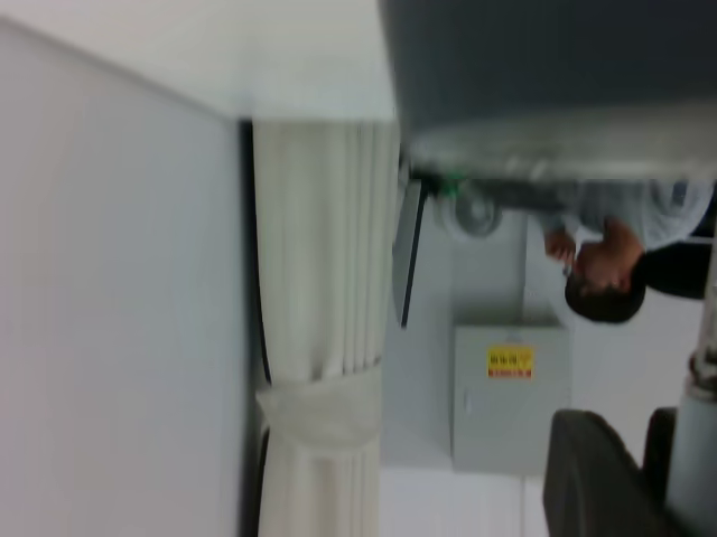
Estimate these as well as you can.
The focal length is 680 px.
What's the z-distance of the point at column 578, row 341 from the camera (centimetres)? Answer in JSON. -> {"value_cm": 307.8}
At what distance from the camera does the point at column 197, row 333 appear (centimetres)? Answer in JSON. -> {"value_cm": 68.8}
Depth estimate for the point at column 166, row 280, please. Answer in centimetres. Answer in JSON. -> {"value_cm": 60.1}
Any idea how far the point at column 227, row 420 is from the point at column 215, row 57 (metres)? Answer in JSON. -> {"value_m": 0.482}
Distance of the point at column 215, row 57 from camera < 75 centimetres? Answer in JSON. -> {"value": true}
